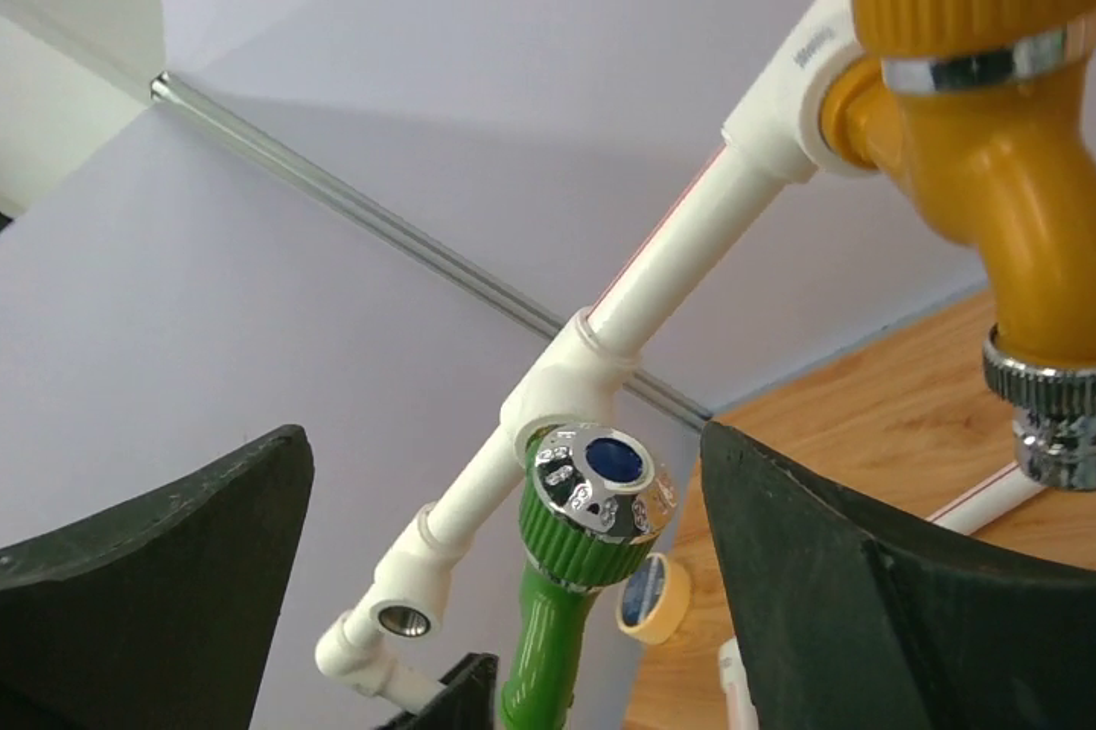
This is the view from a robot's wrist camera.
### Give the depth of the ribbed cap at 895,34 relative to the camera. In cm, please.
The depth is 10.7 cm.

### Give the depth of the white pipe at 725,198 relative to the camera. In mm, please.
Maybe 215 mm.

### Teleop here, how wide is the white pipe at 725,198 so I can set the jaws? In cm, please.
The white pipe at 725,198: about 2.4 cm.

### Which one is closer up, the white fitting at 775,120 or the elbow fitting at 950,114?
The nearer one is the elbow fitting.

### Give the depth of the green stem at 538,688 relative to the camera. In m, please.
0.180 m.

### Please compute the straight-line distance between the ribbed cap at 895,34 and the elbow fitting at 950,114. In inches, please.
The distance is about 0.6 in.

